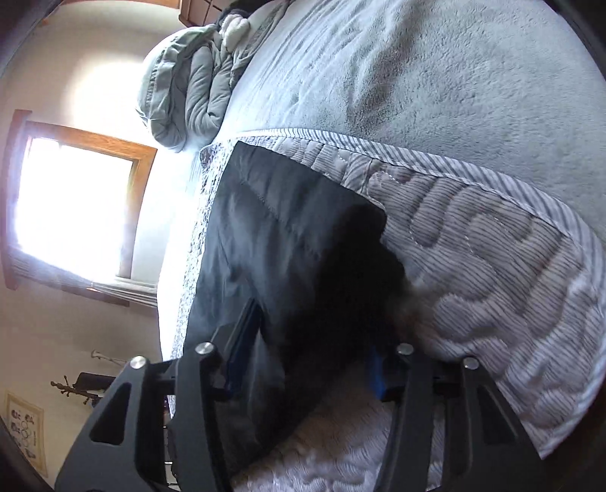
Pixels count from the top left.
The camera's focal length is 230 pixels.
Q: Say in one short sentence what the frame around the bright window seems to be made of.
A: The window frame seems to be made of wood.
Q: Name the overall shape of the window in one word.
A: Rectangular
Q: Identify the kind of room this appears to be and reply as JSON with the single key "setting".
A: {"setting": "bedroom"}
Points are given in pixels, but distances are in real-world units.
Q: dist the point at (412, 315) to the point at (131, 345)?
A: 3068 mm
